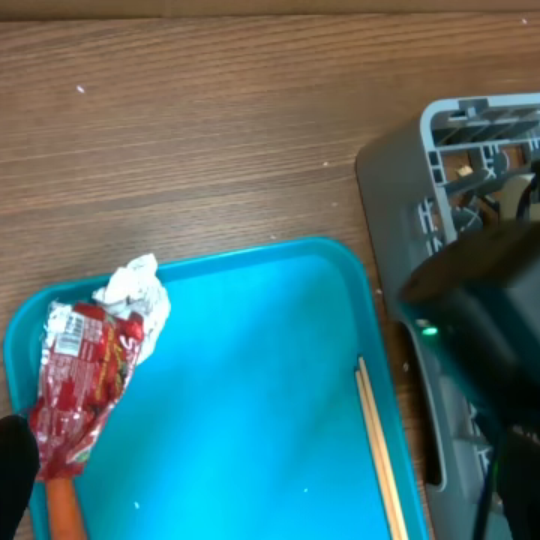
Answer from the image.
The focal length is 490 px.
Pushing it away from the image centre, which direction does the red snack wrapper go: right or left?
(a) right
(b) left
b

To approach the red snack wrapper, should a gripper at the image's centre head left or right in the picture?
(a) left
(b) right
a

